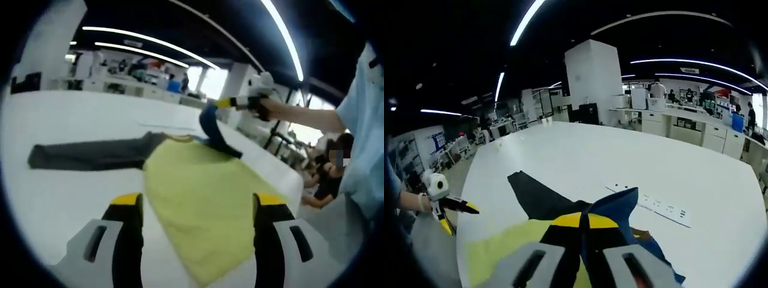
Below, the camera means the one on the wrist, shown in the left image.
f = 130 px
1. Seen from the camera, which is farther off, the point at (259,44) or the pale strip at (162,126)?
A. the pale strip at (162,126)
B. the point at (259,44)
B
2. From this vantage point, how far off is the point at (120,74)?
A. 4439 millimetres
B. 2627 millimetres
A
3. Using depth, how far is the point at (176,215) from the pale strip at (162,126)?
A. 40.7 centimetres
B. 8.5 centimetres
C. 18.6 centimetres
A
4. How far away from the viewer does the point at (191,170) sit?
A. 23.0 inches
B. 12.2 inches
B
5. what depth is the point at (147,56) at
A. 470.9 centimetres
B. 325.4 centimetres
A
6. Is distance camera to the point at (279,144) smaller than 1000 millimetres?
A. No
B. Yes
A
